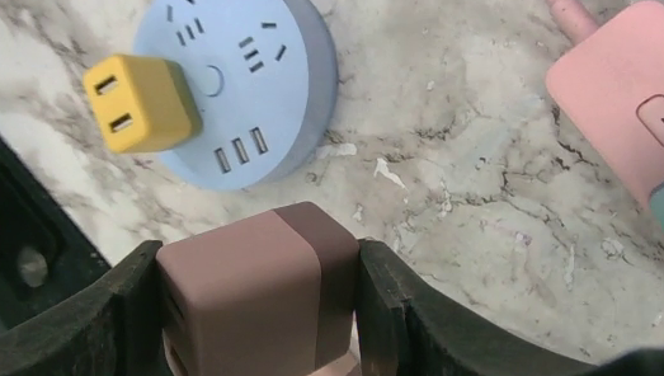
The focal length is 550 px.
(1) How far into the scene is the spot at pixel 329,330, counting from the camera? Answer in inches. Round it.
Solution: 5 inches.
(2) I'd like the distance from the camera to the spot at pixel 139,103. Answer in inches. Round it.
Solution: The spot at pixel 139,103 sits about 9 inches away.
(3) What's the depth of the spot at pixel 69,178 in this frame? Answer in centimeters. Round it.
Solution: Roughly 36 centimeters from the viewpoint.
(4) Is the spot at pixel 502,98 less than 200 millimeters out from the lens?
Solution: No.
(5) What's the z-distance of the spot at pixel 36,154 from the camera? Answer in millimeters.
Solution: 370 millimeters, roughly.
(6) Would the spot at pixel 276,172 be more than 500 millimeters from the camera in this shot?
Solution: No.
